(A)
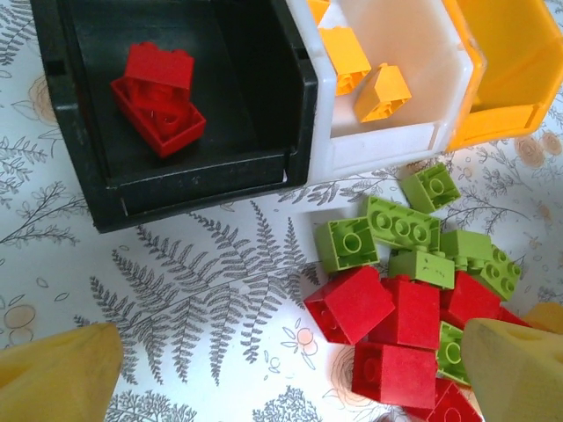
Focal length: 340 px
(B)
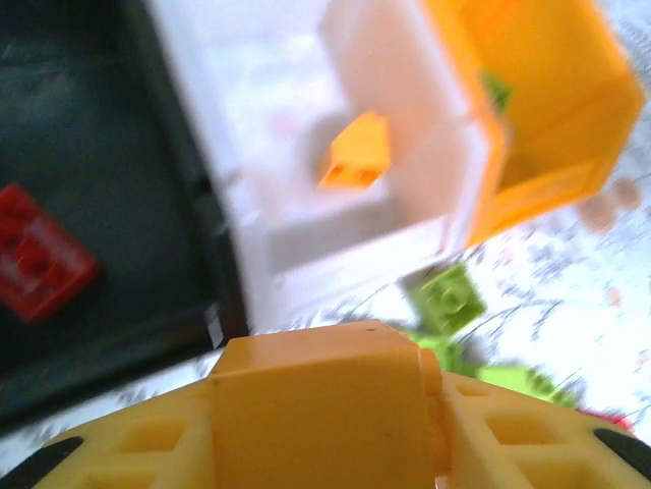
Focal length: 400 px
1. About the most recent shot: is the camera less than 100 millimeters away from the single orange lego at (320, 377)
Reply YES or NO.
YES
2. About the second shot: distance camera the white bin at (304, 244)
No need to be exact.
approx. 222 millimeters
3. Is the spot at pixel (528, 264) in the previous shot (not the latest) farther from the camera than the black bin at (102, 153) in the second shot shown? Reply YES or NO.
YES
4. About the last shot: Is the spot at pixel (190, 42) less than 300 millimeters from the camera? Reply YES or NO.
YES
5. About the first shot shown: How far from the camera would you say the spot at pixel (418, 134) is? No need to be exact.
approx. 244 millimeters
